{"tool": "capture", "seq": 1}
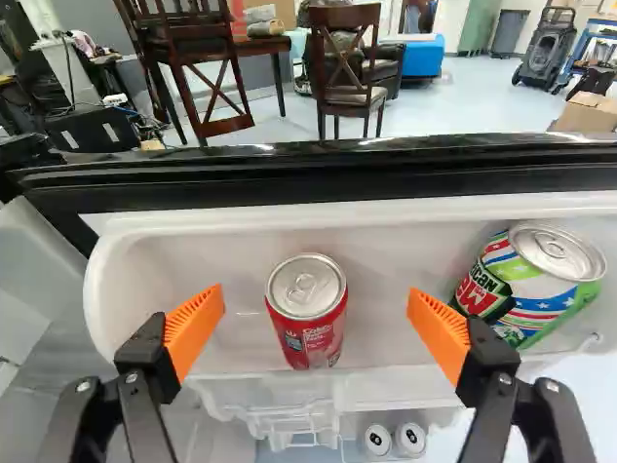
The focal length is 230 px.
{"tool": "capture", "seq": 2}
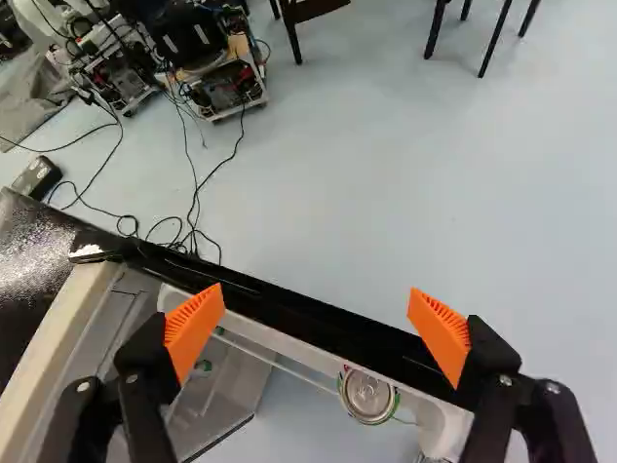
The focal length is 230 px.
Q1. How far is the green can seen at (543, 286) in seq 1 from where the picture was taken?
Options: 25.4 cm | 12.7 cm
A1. 12.7 cm

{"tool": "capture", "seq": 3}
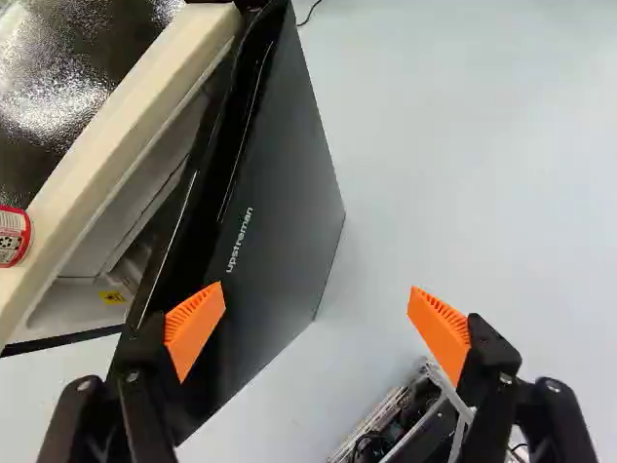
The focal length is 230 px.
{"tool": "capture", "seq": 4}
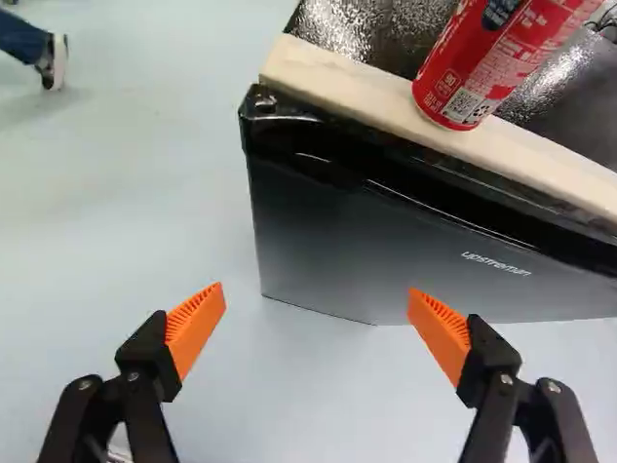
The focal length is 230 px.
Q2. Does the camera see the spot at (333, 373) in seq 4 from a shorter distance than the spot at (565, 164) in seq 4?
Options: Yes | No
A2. No

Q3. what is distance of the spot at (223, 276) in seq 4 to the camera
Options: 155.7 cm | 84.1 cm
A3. 84.1 cm

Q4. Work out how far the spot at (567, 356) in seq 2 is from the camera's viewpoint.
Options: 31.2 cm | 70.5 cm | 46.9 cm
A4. 70.5 cm

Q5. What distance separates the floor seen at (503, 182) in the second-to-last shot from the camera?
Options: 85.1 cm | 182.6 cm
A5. 85.1 cm

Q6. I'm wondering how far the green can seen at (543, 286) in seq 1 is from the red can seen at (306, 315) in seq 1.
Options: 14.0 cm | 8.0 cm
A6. 14.0 cm

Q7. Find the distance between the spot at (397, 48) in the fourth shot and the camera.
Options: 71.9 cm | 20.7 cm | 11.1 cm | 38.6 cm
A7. 20.7 cm

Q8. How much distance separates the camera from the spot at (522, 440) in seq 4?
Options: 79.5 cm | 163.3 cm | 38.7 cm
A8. 79.5 cm

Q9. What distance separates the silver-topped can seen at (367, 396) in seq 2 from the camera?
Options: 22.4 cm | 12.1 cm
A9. 22.4 cm

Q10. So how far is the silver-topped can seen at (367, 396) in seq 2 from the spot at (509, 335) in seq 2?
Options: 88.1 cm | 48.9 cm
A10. 88.1 cm

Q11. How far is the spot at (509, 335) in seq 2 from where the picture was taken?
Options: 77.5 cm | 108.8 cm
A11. 77.5 cm

